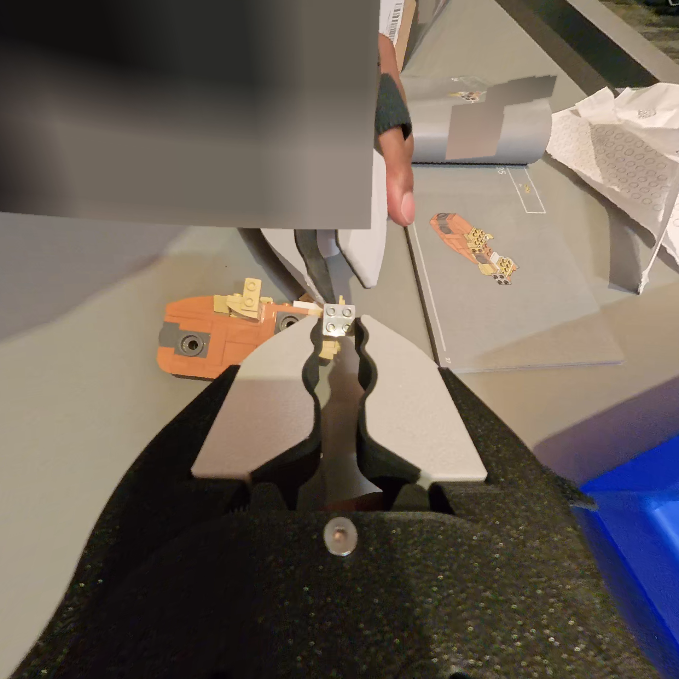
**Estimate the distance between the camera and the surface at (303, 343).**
about 0.106 m

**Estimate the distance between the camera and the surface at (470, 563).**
about 0.047 m

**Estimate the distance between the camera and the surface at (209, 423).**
about 0.075 m

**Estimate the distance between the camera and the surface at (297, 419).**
about 0.076 m

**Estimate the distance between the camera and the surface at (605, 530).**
about 0.144 m

